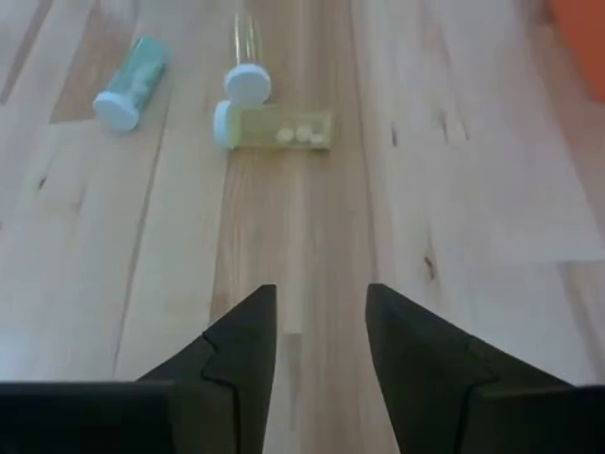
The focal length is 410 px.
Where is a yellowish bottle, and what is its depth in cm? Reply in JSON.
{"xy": [250, 126], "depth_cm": 22.9}
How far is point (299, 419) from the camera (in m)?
0.17
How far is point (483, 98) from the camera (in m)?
0.22
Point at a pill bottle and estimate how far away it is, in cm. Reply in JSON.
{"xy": [119, 105], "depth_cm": 24.2}
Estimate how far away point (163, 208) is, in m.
0.23
